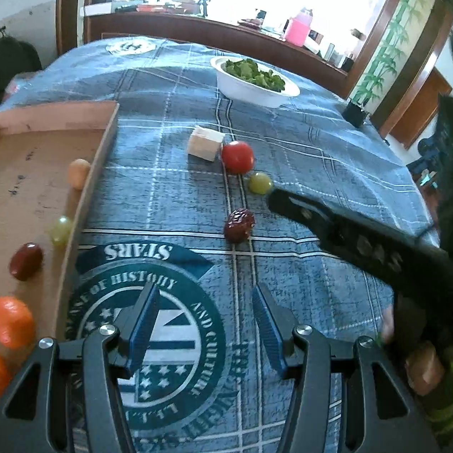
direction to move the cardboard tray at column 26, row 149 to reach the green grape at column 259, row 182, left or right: right
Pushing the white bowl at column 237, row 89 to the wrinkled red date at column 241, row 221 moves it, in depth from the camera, closer
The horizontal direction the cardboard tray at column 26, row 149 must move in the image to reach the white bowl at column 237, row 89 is right.
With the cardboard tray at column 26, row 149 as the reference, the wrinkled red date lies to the right in the picture.
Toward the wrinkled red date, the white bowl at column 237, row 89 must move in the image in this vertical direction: down.
